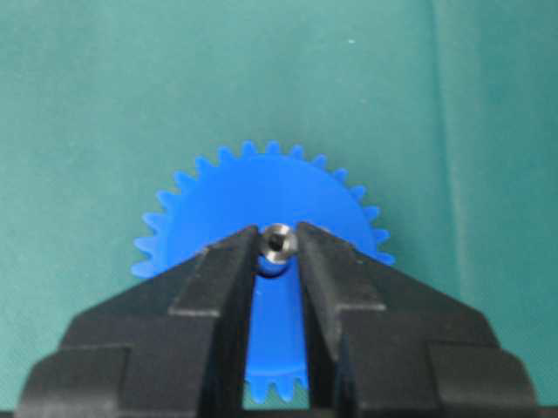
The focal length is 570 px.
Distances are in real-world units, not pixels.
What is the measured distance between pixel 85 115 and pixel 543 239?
7.80 inches

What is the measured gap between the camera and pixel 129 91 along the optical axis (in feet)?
0.78

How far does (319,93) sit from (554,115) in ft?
0.35

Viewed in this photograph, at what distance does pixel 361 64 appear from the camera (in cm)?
25.1

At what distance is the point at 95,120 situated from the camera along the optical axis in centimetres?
23.3

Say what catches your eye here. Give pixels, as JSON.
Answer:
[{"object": "shaft", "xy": [276, 242]}]

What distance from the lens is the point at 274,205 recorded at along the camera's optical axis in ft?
0.66

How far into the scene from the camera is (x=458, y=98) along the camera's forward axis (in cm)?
25.2

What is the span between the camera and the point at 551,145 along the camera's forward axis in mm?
249

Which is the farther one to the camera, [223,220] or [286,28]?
[286,28]

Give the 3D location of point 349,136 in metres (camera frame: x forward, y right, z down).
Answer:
(0.242, 0.032, -0.035)

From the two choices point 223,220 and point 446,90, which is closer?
point 223,220

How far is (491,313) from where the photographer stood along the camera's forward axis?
22.8cm

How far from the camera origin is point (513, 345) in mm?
224

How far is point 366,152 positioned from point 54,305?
0.14 metres

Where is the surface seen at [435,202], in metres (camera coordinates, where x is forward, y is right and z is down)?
(0.239, 0.067, -0.006)

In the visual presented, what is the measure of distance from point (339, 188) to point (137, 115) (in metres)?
0.09
